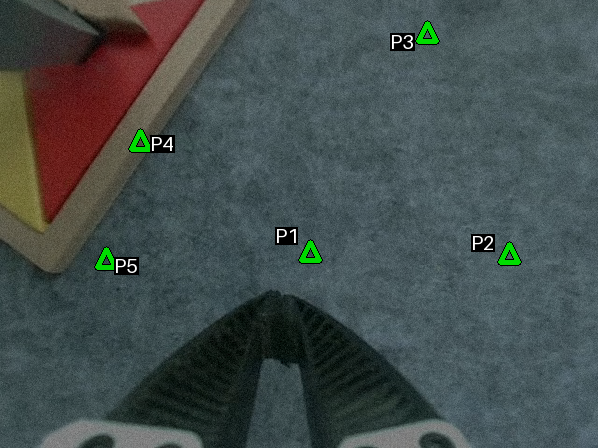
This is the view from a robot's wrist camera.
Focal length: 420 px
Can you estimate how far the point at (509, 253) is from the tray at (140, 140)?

I'd say 128 mm.

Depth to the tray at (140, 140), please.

143 mm.

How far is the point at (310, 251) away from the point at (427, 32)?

86 mm

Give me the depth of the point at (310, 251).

I'd estimate 143 mm.

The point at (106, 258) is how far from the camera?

I'd estimate 149 mm.

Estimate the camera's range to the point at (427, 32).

The camera is 146 mm from the point at (427, 32).

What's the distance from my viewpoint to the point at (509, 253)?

Roughly 138 mm from the viewpoint.

